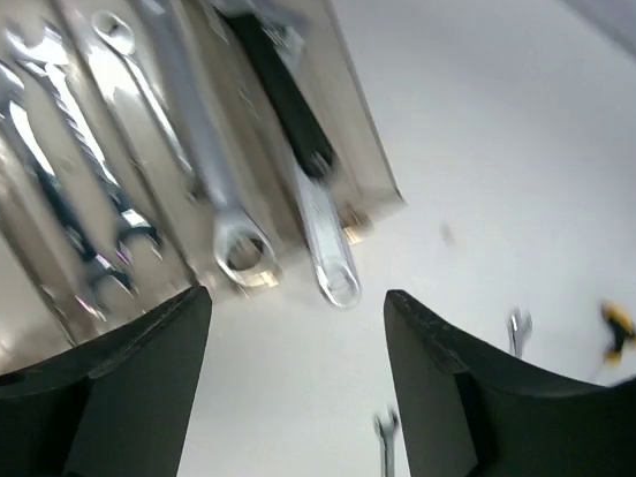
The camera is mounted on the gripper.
range the surface at (506, 245) to the surface at (602, 76): 21.2 cm
the surface at (99, 129)–the surface at (292, 437) distance: 29.1 cm
camera-to-surface at (99, 129) distance: 30.2 cm
range the surface at (353, 13) to the surface at (491, 133): 17.3 cm
estimated depth of the surface at (491, 133): 43.1 cm
the surface at (602, 76) depth: 47.7 cm
far object the surface at (506, 245) vs the surface at (292, 437): the surface at (506, 245)
the surface at (353, 13) distance to camera: 36.4 cm
